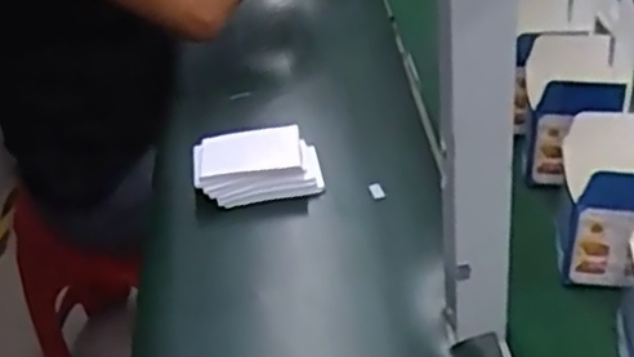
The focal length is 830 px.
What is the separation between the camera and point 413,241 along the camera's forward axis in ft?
2.538

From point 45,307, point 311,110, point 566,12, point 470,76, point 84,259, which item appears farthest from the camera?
point 45,307

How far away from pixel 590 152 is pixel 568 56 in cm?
13.3

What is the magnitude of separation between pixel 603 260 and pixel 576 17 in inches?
10.78

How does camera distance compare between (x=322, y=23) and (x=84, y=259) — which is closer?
(x=322, y=23)

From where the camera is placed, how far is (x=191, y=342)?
2.354 ft

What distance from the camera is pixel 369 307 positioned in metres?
0.734

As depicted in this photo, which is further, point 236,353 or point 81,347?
point 81,347

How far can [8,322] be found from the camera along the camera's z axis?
5.428ft

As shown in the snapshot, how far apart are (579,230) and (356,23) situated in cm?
51.3

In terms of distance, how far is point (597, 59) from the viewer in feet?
2.611

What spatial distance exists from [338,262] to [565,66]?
11.29 inches

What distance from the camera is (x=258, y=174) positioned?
0.830 meters

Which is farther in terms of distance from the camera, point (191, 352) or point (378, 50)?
point (378, 50)

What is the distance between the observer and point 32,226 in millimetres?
1221

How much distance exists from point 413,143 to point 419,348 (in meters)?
0.250

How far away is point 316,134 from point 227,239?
174 millimetres

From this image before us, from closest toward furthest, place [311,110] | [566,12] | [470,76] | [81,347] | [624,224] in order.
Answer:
1. [470,76]
2. [624,224]
3. [566,12]
4. [311,110]
5. [81,347]

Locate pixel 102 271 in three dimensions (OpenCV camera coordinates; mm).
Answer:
(-322, 139, 1222)

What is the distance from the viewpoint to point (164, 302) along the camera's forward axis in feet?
2.484

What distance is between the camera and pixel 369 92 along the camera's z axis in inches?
38.85

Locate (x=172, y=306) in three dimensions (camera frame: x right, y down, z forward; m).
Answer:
(-0.133, 0.117, 0.754)

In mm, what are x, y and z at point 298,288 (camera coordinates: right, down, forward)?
(-18, 102, 772)
